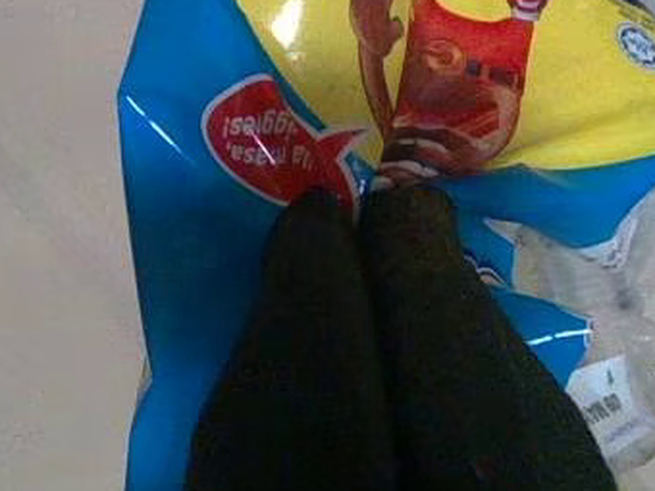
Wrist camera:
depth of the surface at (x=426, y=403) (inches): 2.5
the snack wrapper at pixel (x=313, y=62) range from camera (inches): 3.6
the surface at (x=224, y=187) camera range (inches): 3.7
